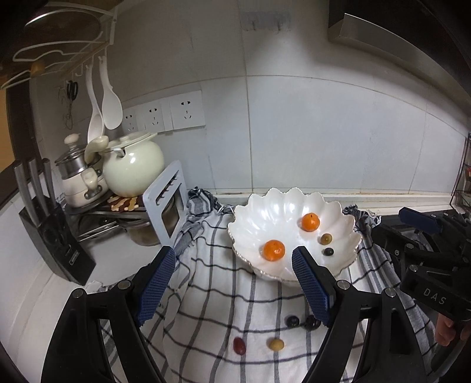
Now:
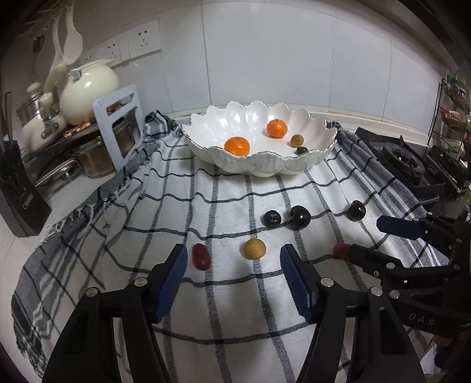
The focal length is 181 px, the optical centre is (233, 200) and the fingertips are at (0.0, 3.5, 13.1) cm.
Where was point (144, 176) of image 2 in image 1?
[191, 261]
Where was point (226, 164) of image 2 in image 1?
[263, 276]
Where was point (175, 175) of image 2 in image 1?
[219, 267]
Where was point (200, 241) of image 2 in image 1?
[239, 334]
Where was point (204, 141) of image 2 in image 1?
[246, 235]
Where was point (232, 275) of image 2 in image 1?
[258, 359]
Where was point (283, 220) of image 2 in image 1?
[300, 322]
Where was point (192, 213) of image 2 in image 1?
[234, 312]
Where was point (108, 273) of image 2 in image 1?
[168, 349]
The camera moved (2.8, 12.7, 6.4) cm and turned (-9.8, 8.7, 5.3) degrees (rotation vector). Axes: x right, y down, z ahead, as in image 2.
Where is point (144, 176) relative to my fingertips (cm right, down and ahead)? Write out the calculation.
In image 1: (191, 261)
Lens distortion: too large to triangulate
Depth by eye ≈ 29.8 cm
Right of the camera ≈ -16.0 cm
Down from the camera ≈ -4.2 cm
From the fingertips = (right, down, depth) - fingertips = (-16.0, -4.2, 29.8) - (0.0, 3.5, 13.1) = (-16.0, -7.7, 16.7) cm
Would closing now pinch that exact spot? no
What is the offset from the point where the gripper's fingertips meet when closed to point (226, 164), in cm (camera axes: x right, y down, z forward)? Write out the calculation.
In image 1: (263, 276)
Lens distortion: too large to triangulate
Depth by eye ≈ 24.3 cm
Right of the camera = (x - centre x) * depth / focal length = (226 - 233) * 24.3 / 181 = -0.9 cm
Down from the camera = (y - centre y) * depth / focal length = (164 - 200) * 24.3 / 181 = -4.8 cm
From the fingertips = (right, down, depth) - fingertips = (-0.9, -4.8, 24.3) - (0.0, 3.5, 13.1) = (-0.9, -8.3, 11.2) cm
Would closing now pinch that exact spot? no
